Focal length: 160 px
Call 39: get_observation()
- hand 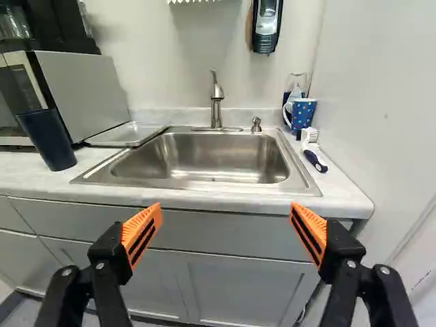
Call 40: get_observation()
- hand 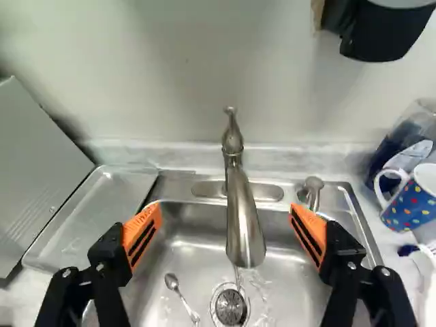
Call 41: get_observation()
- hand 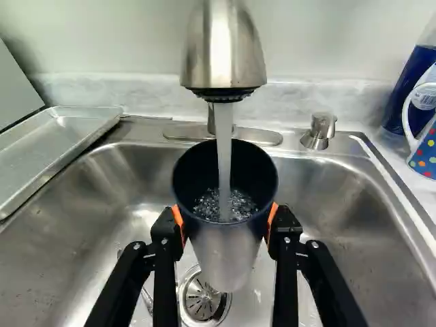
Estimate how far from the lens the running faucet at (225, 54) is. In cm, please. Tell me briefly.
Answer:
8.2 centimeters.
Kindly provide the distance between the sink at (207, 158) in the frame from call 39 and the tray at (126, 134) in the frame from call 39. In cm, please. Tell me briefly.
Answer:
Close to 39.8 centimeters.
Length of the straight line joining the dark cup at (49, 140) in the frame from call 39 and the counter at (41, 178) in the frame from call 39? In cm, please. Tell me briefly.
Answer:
It comes to 10.9 centimeters.
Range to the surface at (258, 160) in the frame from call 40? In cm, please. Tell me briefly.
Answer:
The depth is 48.1 centimeters.
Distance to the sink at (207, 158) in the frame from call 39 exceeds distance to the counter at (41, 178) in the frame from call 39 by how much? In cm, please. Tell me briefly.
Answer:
37.5 centimeters, approximately.
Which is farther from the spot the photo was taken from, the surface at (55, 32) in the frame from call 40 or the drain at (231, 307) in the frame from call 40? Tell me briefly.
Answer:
That's the drain at (231, 307) in the frame from call 40.
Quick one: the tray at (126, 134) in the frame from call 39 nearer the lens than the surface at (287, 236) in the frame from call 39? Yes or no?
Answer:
no
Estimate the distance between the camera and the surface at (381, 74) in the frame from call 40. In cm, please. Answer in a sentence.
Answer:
The camera is 30.2 centimeters from the surface at (381, 74) in the frame from call 40.
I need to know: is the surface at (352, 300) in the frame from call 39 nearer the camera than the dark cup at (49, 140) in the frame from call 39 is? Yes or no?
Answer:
yes
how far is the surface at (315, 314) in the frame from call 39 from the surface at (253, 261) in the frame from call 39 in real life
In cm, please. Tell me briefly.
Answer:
About 34.3 centimeters, straight-line.
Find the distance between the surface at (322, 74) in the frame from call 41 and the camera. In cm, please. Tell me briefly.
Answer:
Its depth is about 34.7 centimeters.
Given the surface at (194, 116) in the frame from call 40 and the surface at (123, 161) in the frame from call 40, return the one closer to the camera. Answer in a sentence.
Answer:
I'd say the surface at (194, 116) in the frame from call 40.
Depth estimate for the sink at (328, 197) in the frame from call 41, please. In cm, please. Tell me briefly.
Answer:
Close to 32.3 centimeters.
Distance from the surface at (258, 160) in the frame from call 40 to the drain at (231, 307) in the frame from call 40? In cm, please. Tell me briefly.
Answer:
Just about 43.4 centimeters.
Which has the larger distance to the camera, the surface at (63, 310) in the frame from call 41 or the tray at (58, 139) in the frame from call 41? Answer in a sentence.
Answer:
The tray at (58, 139) in the frame from call 41 is the more distant one.
